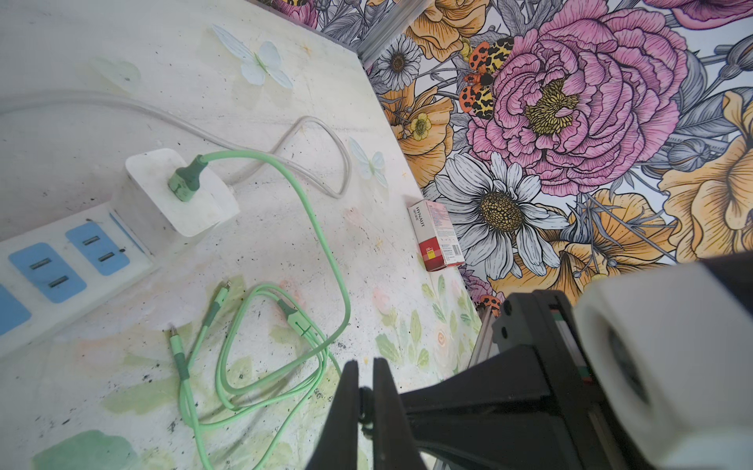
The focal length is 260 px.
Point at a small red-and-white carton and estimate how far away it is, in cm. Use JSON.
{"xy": [432, 224], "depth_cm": 53.4}
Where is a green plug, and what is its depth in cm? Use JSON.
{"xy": [184, 180], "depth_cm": 16.3}
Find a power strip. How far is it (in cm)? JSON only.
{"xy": [69, 263], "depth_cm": 15.7}
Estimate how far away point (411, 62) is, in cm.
70.6
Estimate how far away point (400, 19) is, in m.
0.667
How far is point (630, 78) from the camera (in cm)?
48.1
